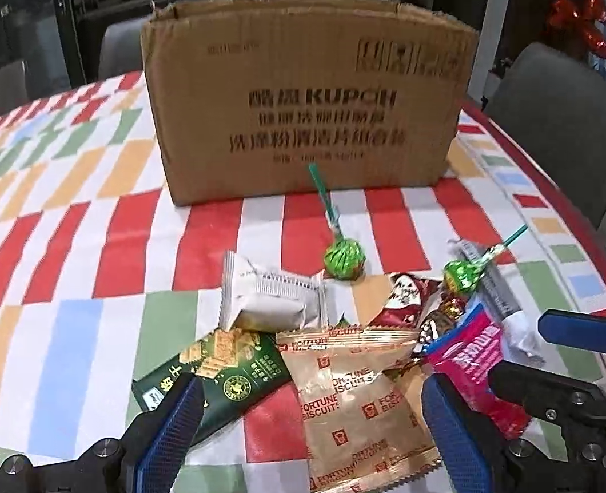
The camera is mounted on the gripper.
range to pixel <162, 207> (inches) = 10.8
far object the striped tablecloth at pixel <48, 331> vs pixel <470, 426> = striped tablecloth at pixel <48, 331>
closer to camera (the dark green cracker pack at pixel <225, 371> vs pixel <366, 284>) = dark green cracker pack at pixel <225, 371>
farther from lens, the white wrapped bar at pixel <268, 297> or the cardboard box at pixel <305, 102> = cardboard box
farther one between pixel <153, 234> and pixel <118, 485> = pixel <153, 234>
